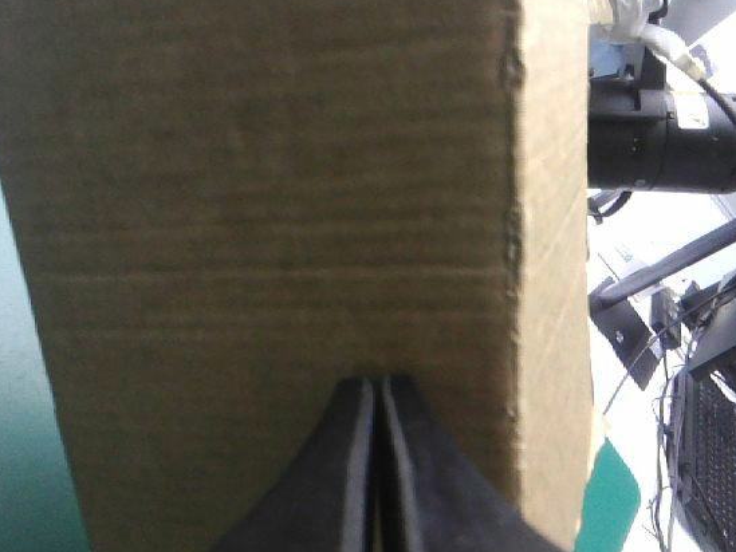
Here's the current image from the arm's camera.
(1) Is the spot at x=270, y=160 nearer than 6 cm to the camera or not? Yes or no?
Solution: no
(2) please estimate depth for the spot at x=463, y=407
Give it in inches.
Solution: 4.5
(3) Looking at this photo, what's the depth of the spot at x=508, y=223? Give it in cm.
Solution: 10.3
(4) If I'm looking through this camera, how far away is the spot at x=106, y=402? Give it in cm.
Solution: 13.5
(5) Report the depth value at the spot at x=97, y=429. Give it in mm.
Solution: 138
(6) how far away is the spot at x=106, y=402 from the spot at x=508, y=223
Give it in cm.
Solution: 8.8
